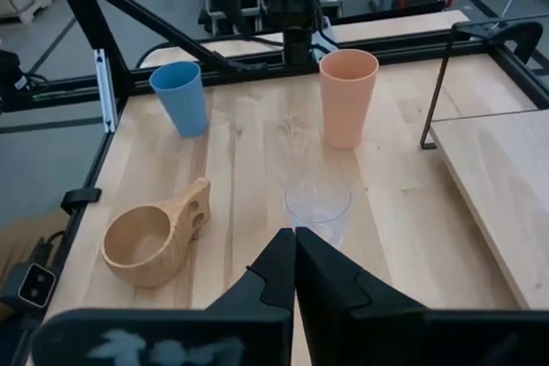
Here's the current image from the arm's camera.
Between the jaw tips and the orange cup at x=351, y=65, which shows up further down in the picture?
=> the jaw tips
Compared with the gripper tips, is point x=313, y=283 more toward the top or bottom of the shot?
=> bottom
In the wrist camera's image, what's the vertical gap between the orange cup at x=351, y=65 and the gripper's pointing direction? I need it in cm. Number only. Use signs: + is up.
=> +5.1
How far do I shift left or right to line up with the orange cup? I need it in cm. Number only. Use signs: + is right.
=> +11.4
